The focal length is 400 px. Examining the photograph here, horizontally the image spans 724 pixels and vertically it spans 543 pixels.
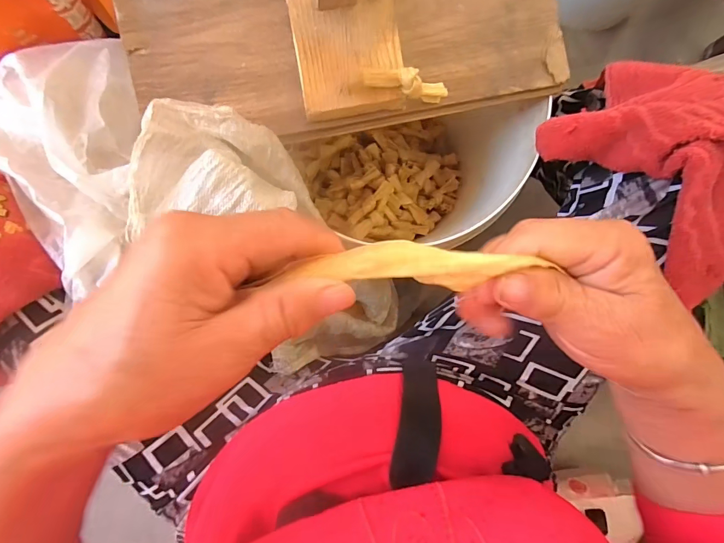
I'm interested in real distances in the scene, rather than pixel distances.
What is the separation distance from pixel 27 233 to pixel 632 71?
22.18 inches

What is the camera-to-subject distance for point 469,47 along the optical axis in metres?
0.362

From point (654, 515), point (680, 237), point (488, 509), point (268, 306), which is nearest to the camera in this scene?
point (268, 306)

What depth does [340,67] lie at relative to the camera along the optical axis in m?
0.337

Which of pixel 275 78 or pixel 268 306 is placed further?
pixel 275 78

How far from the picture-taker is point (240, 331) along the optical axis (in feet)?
0.457

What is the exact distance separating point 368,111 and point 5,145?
32.0cm

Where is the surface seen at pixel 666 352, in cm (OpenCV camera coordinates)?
(13.4, 3.6, 17.5)

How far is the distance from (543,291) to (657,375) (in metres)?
0.063

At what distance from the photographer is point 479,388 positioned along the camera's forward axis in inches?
14.47

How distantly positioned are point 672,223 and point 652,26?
67.0cm

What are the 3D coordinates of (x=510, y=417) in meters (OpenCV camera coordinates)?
(0.132, 0.130, 0.353)

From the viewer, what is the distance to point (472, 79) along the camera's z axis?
14.42 inches

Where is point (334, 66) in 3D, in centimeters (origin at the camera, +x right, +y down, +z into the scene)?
(-2.3, -17.4, 33.7)

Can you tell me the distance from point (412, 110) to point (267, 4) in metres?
0.159

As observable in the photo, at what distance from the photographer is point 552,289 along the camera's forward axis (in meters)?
0.179

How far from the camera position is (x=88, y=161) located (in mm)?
346

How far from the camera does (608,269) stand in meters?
0.180

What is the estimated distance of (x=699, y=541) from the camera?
0.785 ft

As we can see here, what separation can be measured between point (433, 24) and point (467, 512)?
1.251 ft

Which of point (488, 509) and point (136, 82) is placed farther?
point (136, 82)

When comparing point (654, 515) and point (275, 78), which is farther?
point (275, 78)

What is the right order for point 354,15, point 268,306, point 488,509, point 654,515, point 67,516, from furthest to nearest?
point 354,15, point 654,515, point 488,509, point 67,516, point 268,306
